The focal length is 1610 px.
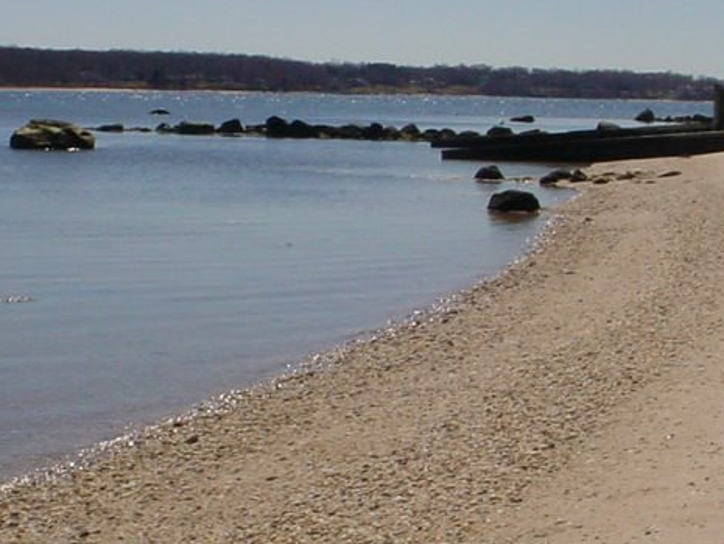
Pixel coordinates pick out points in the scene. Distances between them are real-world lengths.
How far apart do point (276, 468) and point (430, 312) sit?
867 cm

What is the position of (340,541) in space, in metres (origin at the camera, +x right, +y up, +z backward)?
(-0.12, -1.43, -8.49)

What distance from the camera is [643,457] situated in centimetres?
938

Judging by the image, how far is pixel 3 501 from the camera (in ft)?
33.7

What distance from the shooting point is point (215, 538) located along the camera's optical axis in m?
8.91

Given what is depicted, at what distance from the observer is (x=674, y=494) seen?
830cm

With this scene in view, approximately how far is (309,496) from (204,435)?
244cm

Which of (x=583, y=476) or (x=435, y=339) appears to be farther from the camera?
(x=435, y=339)

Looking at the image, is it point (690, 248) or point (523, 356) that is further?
point (690, 248)

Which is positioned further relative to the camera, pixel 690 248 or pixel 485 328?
pixel 690 248

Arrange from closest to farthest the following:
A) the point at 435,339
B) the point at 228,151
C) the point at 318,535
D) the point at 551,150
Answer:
the point at 318,535 < the point at 435,339 < the point at 551,150 < the point at 228,151

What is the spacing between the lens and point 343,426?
11.9 meters

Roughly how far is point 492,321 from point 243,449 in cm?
660

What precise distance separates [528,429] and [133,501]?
8.92 ft

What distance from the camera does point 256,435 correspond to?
38.8ft

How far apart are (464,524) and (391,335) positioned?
8534 mm

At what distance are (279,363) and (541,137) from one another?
4465cm

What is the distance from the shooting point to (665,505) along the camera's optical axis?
26.6ft

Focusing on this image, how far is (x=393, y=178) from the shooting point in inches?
2117

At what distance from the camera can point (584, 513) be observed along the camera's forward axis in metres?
8.30

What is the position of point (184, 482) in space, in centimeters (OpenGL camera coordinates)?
(-115, -136, -1041)

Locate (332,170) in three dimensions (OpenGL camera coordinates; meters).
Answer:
(-1.09, 3.76, -59.81)

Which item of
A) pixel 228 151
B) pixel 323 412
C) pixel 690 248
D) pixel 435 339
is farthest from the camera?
pixel 228 151
